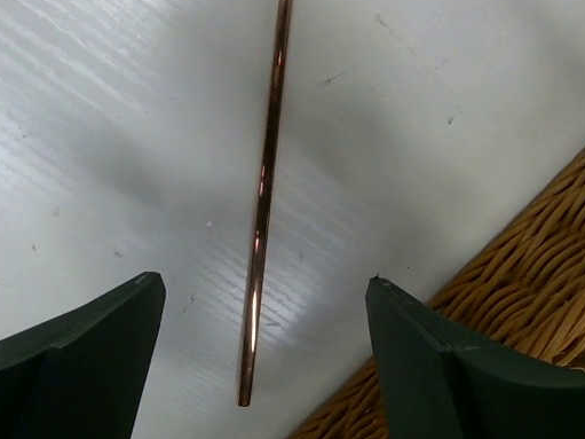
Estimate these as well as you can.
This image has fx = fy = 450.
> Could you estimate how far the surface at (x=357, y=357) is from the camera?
roughly 214 millimetres
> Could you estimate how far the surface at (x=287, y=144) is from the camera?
roughly 168 millimetres
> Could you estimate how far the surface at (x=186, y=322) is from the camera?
roughly 192 millimetres
